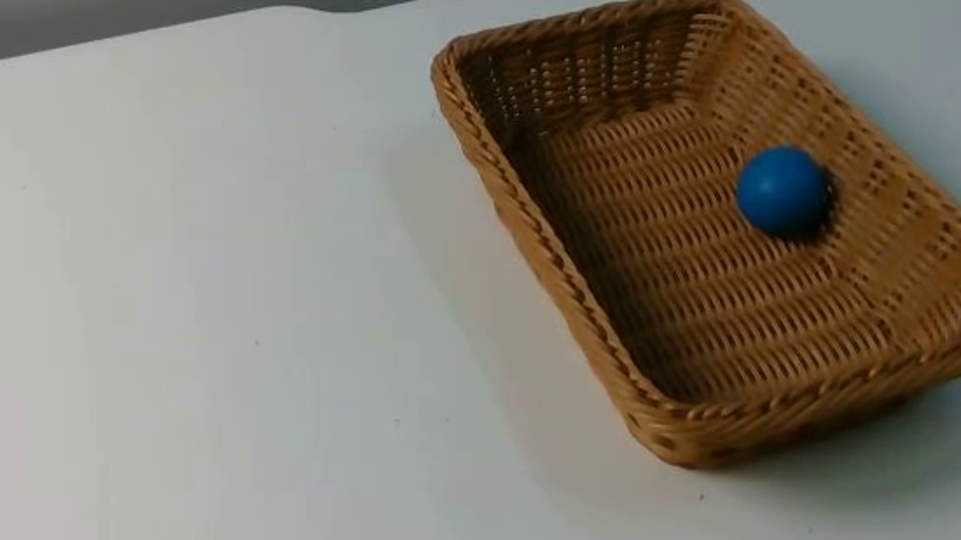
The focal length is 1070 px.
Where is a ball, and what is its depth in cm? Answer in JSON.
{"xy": [781, 191], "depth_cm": 56.2}
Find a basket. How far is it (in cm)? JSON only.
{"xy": [542, 249], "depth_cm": 48.8}
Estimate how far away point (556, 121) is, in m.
0.64
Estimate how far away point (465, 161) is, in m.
0.63
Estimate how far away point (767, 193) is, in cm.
56.6
